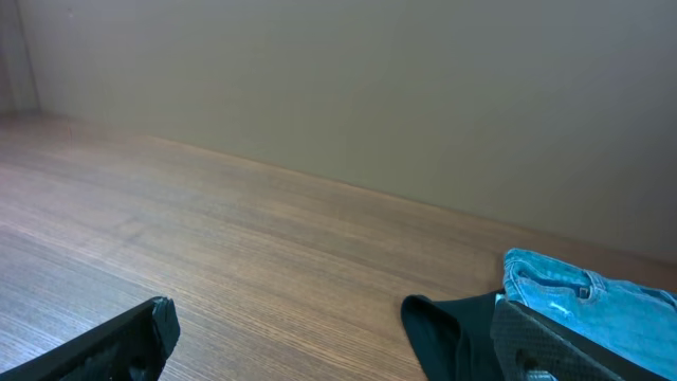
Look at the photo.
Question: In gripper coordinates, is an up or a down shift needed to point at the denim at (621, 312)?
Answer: Down.

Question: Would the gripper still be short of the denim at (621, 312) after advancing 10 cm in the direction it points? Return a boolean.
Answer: True

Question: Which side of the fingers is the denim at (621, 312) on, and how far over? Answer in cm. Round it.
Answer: Right 29 cm.

